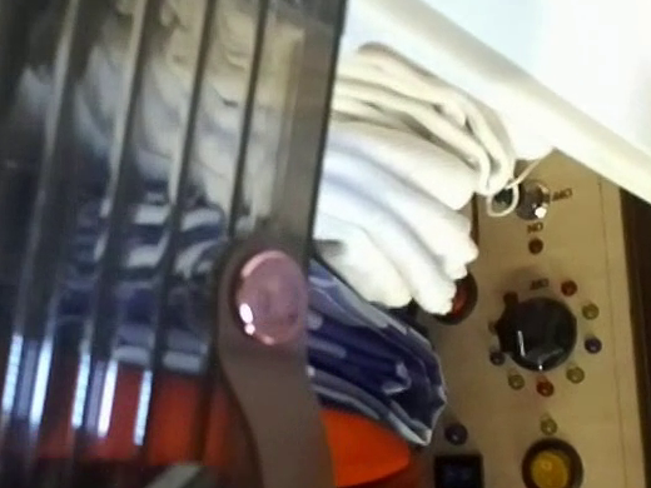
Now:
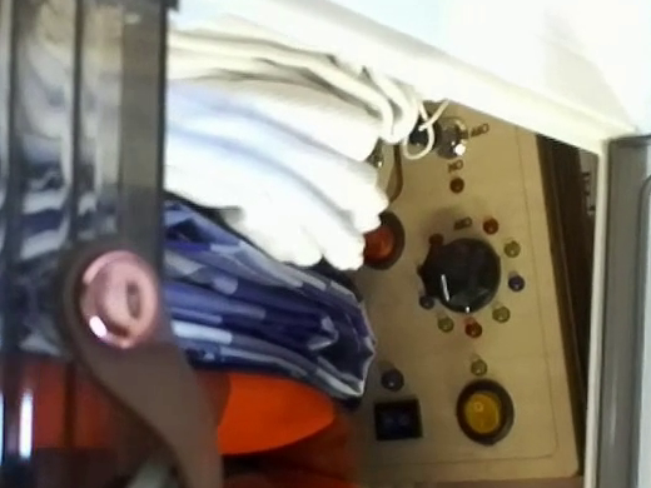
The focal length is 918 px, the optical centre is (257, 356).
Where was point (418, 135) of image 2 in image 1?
[504, 194]
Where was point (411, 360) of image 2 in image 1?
[477, 415]
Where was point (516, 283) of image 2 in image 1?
[592, 345]
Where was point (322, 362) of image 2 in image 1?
[394, 406]
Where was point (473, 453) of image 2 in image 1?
out of view
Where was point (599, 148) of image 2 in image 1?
out of view
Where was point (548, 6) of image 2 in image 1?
out of view
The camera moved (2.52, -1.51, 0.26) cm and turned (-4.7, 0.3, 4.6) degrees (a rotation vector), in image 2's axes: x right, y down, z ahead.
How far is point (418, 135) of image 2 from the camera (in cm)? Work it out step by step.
Match in image 1: (504, 194)
Lens distortion: small
With the camera's turn undone = (504, 194) rotated by (4.7, -0.3, -4.6) degrees = (486, 96)
Parallax in x = 486 − 418 = 68 px
Pixels from centre = 486 − 257 = 229 px
Depth = (focal length × move right − pixels from centre × move ahead) / parallax = (918 × 2.52 − 229 × 0.26) / 68 = (2313.36 − 59.54) / 68 = 2253.82 / 68 = 33.1 cm
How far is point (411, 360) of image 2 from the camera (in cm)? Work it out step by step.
Match in image 1: (477, 415)
Lens distortion: small
With the camera's turn undone = (477, 415) rotated by (4.7, -0.3, -4.6) degrees = (473, 322)
Parallax in x = 473 − 411 = 62 px
Pixels from centre = 473 − 257 = 216 px
Depth = (focal length × move right − pixels from centre × move ahead) / parallax = (918 × 2.52 − 216 × 0.26) / 62 = (2313.36 − 56.16) / 62 = 2257.2 / 62 = 36.4 cm
